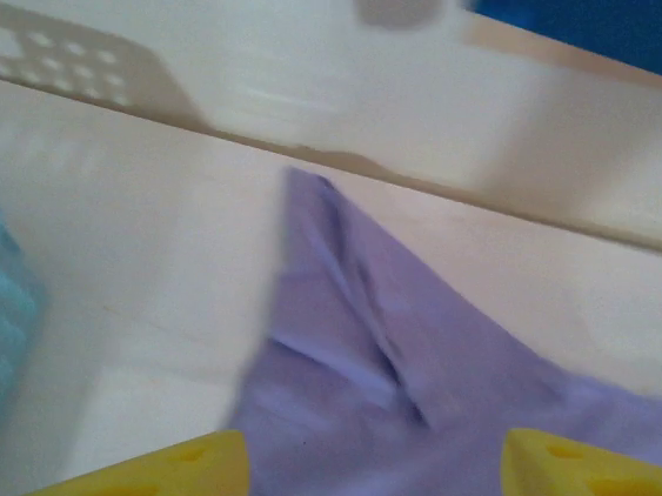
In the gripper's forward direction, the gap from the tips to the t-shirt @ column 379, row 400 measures 5.3in.
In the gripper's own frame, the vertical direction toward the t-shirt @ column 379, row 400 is down.
